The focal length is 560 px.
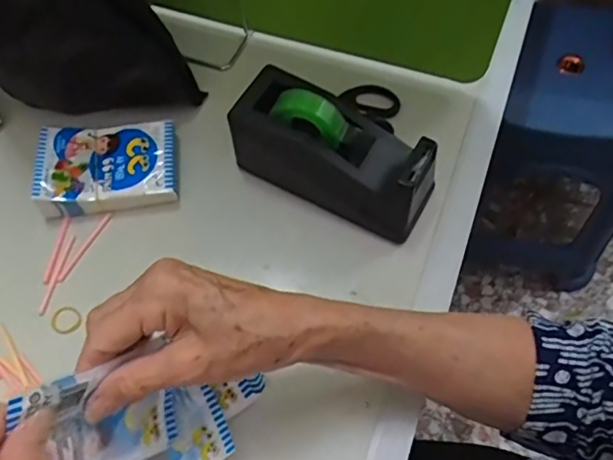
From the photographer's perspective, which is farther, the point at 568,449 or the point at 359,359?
the point at 568,449

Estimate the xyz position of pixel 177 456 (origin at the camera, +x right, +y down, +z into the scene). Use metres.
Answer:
(-0.079, 0.139, 0.344)

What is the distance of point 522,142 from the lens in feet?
2.717

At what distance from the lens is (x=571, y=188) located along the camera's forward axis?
1.225 meters

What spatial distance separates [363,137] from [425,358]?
164 mm

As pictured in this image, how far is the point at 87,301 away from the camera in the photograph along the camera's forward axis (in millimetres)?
413

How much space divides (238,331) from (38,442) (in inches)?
3.95

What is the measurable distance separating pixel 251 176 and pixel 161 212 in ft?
0.253

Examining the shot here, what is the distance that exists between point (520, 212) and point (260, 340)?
3.263 ft

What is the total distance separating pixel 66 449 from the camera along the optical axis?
278 mm

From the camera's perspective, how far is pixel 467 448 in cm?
49.4

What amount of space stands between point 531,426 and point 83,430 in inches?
10.02

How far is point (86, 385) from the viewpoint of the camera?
0.277m

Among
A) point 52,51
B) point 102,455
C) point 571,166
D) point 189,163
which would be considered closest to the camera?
point 102,455

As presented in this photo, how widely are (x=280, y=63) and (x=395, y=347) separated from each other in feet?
1.048

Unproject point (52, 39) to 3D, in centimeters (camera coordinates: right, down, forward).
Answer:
(-18.8, -14.1, 41.5)

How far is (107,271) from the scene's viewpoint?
42.4 centimetres

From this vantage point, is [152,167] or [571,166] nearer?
[152,167]

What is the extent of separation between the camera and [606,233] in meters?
1.008

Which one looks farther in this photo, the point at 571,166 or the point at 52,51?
the point at 571,166

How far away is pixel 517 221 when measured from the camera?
116.5cm

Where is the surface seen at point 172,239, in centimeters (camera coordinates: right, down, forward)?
(-10.3, 0.8, 43.3)

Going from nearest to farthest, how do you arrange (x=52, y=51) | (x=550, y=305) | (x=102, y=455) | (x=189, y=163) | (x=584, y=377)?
(x=102, y=455) → (x=584, y=377) → (x=52, y=51) → (x=189, y=163) → (x=550, y=305)
